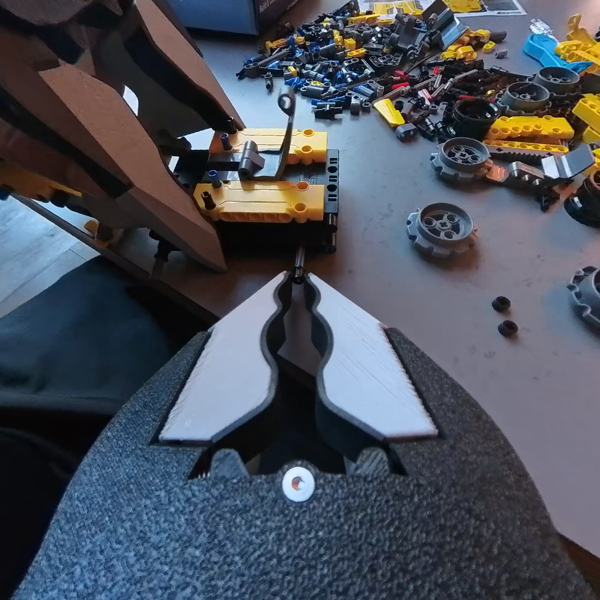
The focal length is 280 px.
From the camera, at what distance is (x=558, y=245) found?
0.17 metres

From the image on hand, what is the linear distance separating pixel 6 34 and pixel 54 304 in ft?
0.80

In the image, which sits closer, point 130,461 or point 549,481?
point 130,461

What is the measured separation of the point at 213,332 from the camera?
0.311 ft

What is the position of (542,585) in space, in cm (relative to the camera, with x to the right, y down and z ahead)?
(3.5, 4.1, 4.0)

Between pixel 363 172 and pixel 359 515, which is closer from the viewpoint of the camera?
pixel 359 515

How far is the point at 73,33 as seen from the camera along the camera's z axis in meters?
0.11

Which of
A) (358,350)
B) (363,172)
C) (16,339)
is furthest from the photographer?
(16,339)

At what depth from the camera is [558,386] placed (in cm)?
12.9

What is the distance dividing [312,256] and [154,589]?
0.498 ft

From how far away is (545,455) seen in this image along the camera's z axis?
11.6 cm

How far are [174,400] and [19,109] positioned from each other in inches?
4.14

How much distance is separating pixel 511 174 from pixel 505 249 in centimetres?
5.6

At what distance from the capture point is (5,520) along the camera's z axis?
0.12 meters

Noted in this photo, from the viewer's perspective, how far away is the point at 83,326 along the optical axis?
25.1cm

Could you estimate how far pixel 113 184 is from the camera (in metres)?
0.11

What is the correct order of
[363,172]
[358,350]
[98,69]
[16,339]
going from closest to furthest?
[358,350] < [98,69] < [363,172] < [16,339]

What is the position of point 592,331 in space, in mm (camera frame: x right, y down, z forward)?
(146, 16, 141)

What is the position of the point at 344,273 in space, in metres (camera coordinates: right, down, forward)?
(0.026, -0.015, 0.165)

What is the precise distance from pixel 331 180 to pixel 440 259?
3.16 inches

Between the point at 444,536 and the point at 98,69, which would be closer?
the point at 444,536

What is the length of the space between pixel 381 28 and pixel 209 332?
372mm

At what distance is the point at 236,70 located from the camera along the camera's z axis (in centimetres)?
29.5
